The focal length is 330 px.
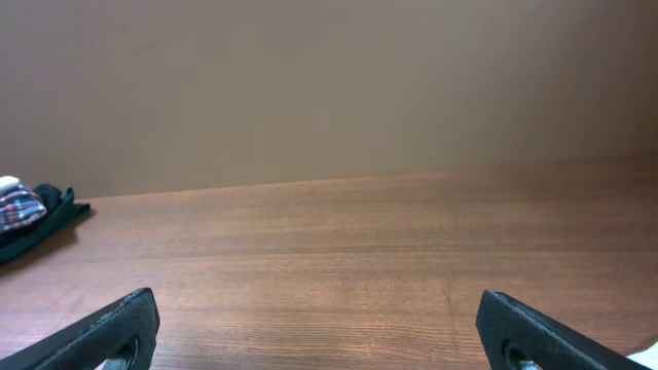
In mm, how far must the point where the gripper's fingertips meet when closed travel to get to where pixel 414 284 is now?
289

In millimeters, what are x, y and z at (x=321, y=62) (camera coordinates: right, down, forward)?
(-8, -202, 553)

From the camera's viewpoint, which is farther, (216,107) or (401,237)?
(216,107)

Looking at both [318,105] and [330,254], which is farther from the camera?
[318,105]

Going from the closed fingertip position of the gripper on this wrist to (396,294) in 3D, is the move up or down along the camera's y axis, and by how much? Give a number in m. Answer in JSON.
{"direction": "down", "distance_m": 0.081}

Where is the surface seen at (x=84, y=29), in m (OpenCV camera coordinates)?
(-0.422, -0.271, 0.579)

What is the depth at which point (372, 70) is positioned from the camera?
548 millimetres

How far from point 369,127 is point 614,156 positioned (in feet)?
1.356

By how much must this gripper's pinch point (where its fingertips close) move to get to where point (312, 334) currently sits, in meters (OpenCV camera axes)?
(-0.013, 0.109, 0.223)

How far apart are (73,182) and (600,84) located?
1021mm

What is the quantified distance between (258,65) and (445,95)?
31.9cm

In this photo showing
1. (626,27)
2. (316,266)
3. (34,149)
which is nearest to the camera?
(316,266)

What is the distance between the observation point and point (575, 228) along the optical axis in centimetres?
40.2

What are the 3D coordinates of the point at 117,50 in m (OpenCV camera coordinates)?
(-0.371, -0.237, 0.588)

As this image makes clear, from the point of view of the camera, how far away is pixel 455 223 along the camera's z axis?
448 millimetres

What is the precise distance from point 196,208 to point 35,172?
43.3 cm

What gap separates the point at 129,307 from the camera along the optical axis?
0.264ft

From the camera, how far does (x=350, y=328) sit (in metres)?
0.318

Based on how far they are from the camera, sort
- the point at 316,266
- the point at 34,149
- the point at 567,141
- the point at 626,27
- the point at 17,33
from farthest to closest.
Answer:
the point at 34,149
the point at 17,33
the point at 567,141
the point at 626,27
the point at 316,266

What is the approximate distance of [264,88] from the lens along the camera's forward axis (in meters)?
0.585

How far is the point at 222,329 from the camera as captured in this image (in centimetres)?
33.9

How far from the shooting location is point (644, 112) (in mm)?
523

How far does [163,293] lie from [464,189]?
1.487 ft

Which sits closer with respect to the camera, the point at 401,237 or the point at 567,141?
the point at 401,237

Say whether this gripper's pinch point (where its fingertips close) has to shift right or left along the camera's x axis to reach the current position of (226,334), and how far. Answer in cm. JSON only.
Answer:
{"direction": "left", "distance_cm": 9.9}

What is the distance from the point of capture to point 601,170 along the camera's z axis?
0.520 metres

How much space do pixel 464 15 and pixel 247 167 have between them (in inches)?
17.84
